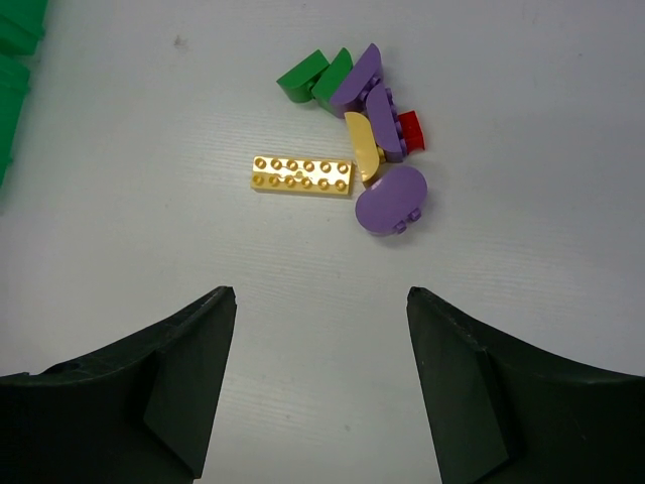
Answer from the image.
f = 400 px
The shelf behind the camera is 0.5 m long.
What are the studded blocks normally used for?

Building toy models

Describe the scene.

Several toy building blocks in purple, green, yellow, gold and red lie on a pale, flat surface. Two dark gripper fingers reach in from the bottom corners. Part of something green shows at the top left edge.

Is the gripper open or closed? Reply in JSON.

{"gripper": "open"}

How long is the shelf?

0.5 m

What's the distance to the spot at (571, 335) from the camera position? Measure in centimetres. Number only.

30.2

how far behind the spot at (75, 468), depth-wise, is the spot at (175, 194)? Measure in centimetres. Number only.

34.3

Give the depth of the small red lego seen at (410, 130) relative to the camera. Measure in centimetres. Number only.

33.6

How far off is the long yellow lego seen at (303, 171) from whoever took this picture? Measure in centimetres. Number only.

36.3

